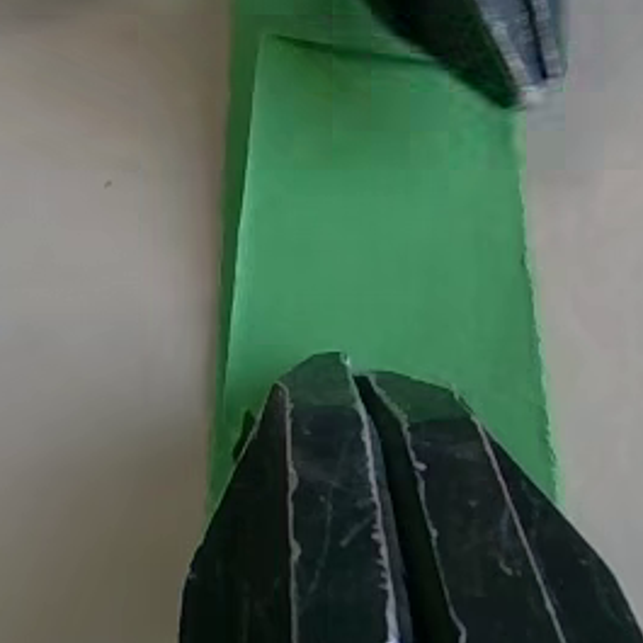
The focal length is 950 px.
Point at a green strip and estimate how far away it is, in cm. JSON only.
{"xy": [372, 171], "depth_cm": 12.3}
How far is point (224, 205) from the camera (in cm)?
12.1
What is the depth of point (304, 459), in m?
0.073
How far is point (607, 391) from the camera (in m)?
0.107
